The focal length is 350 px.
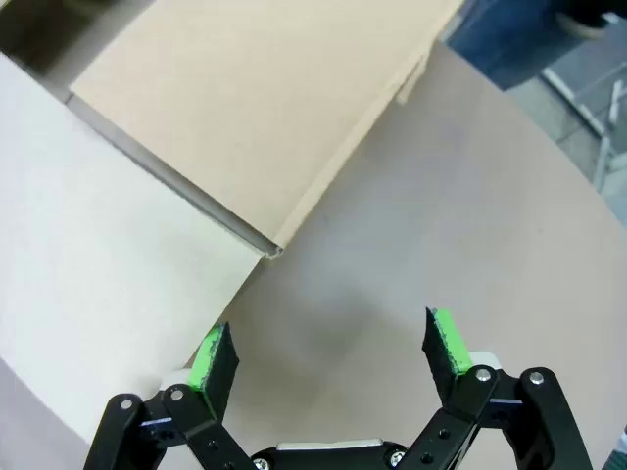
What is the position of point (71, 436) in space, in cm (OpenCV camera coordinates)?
(-20.3, 16.1, 21.6)

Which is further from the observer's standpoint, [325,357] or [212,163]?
[325,357]

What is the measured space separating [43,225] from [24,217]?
0.015 metres

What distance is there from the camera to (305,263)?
0.252 metres

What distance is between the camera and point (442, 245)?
0.874ft

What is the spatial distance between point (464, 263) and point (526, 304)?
7.6cm

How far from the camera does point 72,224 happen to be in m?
0.134

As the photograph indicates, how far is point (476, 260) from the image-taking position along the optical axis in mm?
269

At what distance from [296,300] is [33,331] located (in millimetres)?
170

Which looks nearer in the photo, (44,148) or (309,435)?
(44,148)

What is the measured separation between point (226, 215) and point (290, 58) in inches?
3.11

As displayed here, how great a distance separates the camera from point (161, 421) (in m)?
0.088

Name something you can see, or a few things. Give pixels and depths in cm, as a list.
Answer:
- box (256, 109): 14.7 cm

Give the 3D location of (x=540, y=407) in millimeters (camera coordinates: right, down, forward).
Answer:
(61, 44, 75)

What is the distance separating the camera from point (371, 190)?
0.864ft

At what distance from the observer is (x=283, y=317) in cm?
24.7

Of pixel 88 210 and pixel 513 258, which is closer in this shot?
pixel 88 210

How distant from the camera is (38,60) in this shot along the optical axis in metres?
0.237
